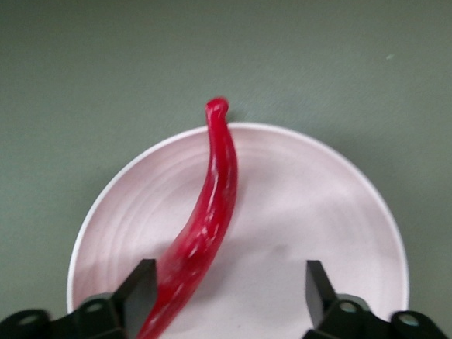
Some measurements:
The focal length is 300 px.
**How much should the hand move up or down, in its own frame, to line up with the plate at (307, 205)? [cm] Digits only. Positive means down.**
-2.9

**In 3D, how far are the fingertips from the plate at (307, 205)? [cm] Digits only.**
6.2

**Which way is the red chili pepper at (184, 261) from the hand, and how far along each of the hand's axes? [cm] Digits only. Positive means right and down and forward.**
[-2.6, -0.3, 0.3]

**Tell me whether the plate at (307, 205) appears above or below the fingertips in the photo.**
above

